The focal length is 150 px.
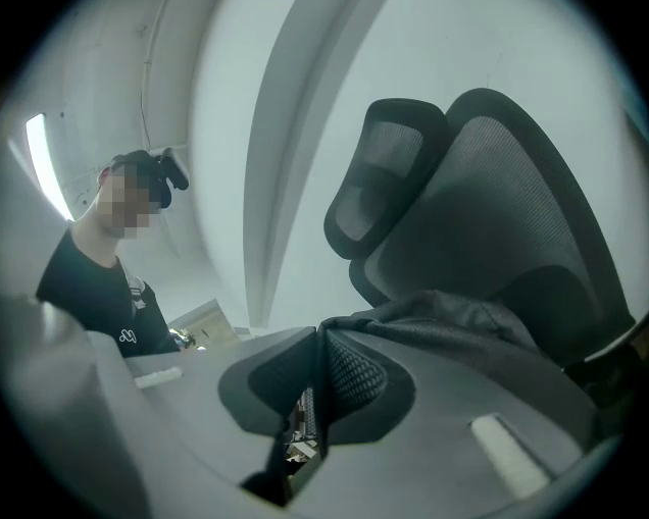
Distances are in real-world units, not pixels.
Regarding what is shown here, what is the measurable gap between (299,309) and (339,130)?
927mm

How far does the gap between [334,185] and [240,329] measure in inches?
89.94

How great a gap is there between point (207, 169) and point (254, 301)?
3.718ft

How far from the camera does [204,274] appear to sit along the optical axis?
2165 mm

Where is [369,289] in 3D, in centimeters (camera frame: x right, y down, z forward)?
(13.4, 8.8, 44.3)

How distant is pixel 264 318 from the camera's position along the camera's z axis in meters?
1.644

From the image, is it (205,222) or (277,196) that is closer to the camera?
(277,196)

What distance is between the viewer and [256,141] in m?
0.422

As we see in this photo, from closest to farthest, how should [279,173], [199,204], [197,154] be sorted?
[279,173], [197,154], [199,204]

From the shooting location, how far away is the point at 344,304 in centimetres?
63.8

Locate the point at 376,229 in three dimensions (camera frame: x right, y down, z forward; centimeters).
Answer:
(12.5, -7.2, 36.0)

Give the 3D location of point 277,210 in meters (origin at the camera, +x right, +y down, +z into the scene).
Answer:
(-0.232, -0.239, 0.714)

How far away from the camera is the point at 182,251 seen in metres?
2.091

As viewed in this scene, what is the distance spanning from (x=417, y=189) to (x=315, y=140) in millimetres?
377

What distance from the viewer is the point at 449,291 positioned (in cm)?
28.3

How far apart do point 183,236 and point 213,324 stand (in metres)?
2.072

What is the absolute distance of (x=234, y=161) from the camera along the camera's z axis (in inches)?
20.24

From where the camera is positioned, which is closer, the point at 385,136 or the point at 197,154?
the point at 385,136

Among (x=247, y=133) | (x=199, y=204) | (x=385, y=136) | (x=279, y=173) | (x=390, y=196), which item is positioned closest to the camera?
(x=385, y=136)

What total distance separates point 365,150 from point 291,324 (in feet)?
3.902

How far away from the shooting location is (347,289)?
590 mm

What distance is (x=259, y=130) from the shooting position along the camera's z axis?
0.397m

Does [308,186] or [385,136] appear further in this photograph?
[308,186]
